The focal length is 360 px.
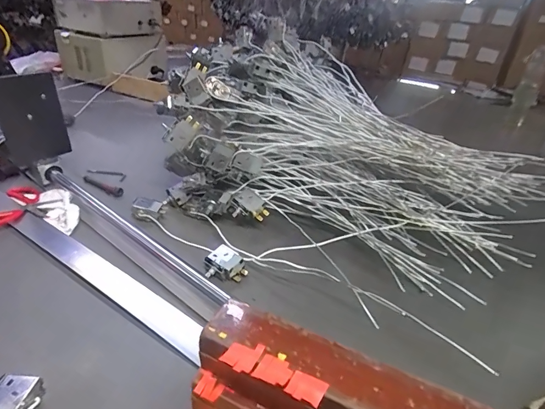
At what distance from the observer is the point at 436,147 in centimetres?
60.3

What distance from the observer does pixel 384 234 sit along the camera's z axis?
0.50 meters

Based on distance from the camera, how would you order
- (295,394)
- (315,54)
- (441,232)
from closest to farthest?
(295,394) < (441,232) < (315,54)

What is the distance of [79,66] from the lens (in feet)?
4.25

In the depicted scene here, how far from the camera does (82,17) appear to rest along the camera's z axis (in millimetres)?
1228

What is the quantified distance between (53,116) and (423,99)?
6.636 ft

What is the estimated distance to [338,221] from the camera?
0.55m

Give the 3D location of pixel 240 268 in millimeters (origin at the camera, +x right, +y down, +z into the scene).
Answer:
(-43, 87, 486)

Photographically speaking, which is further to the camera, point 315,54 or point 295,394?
point 315,54

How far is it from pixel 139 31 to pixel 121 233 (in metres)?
1.05

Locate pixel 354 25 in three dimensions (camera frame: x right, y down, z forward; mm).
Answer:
(546, -1188, 2376)

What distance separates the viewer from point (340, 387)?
0.21 m

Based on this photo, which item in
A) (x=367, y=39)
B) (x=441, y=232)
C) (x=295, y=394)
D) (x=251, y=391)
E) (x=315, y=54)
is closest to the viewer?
(x=295, y=394)

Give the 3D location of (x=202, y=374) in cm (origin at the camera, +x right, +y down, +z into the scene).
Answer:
(-4.9, 11.9, 25.2)

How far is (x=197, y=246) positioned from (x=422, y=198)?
0.36 m

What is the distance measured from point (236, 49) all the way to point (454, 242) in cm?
52.7

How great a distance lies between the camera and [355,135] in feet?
1.99

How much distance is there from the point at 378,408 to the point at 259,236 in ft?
1.29

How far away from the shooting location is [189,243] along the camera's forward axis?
55.2cm

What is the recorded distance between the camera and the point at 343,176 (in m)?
0.61

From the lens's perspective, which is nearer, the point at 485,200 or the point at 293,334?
the point at 293,334

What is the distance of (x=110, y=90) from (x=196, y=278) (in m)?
1.05
